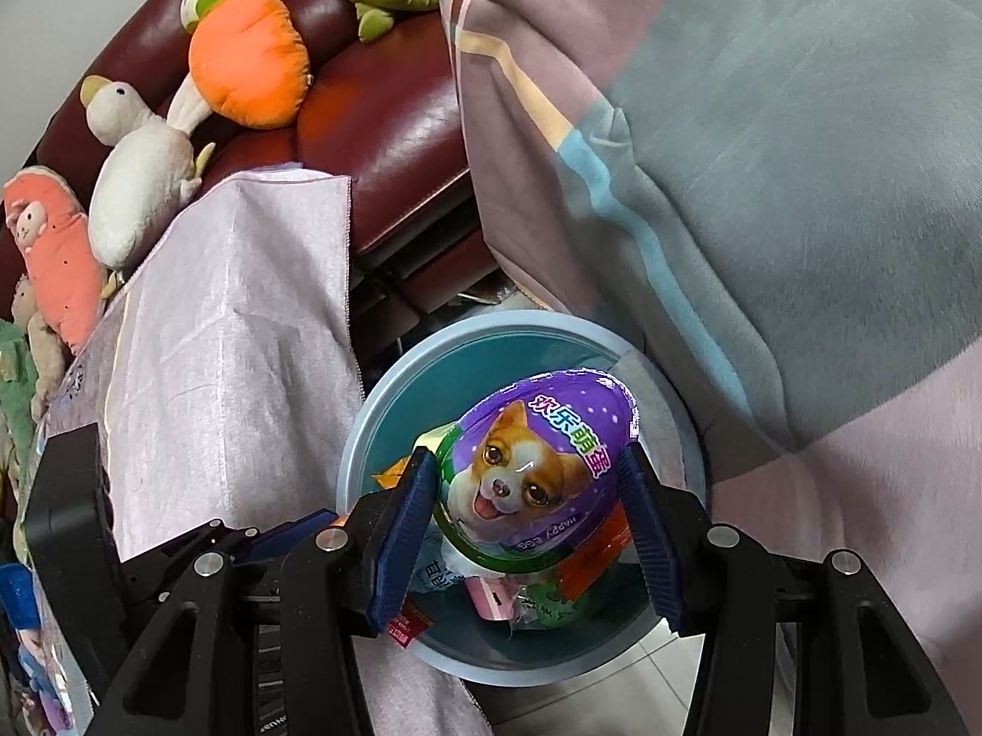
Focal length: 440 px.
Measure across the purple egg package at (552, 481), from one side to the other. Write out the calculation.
Physical size: about 4.8 cm
Edges: (484, 399), (593, 530)
Size in pixels = sqrt((593 - 484)^2 + (530 - 399)^2) = 170 px
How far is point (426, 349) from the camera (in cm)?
28.8
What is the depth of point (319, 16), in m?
0.609
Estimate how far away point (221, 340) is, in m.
0.289
